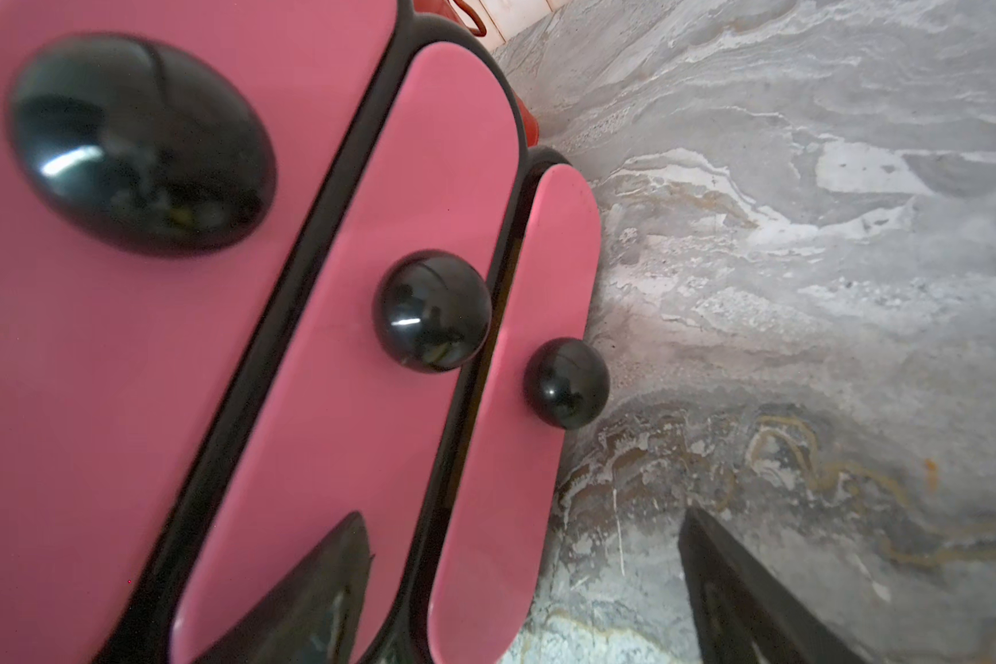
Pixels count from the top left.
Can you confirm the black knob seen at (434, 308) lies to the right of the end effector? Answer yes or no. no
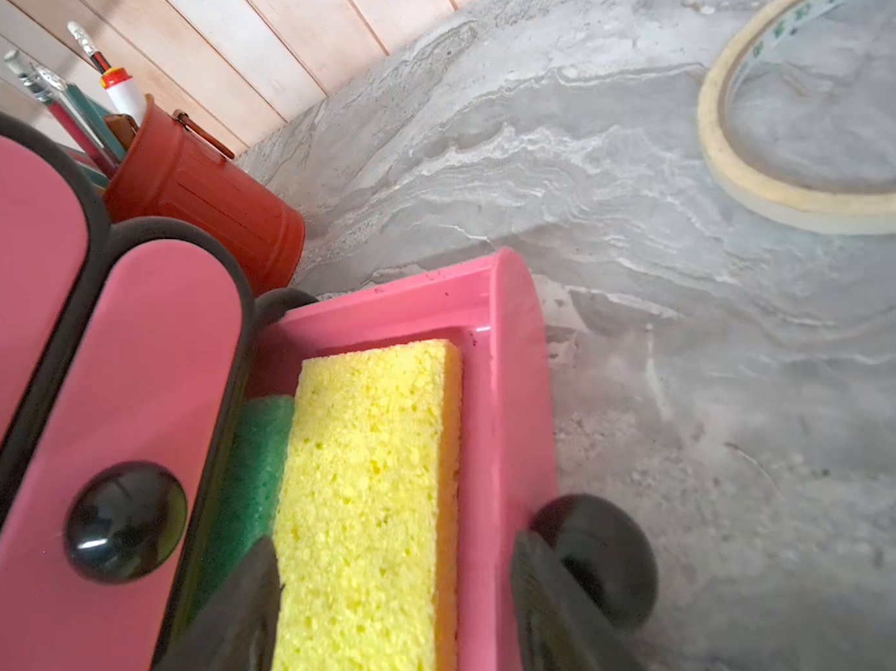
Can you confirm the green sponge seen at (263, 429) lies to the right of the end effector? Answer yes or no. no
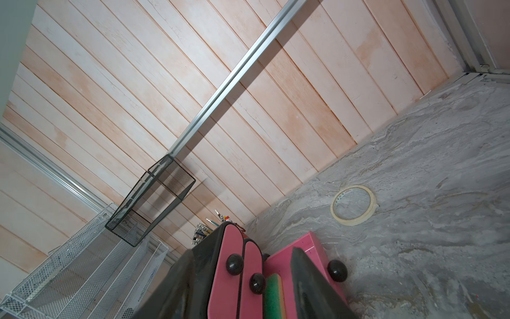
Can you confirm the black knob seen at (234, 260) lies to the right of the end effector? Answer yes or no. no
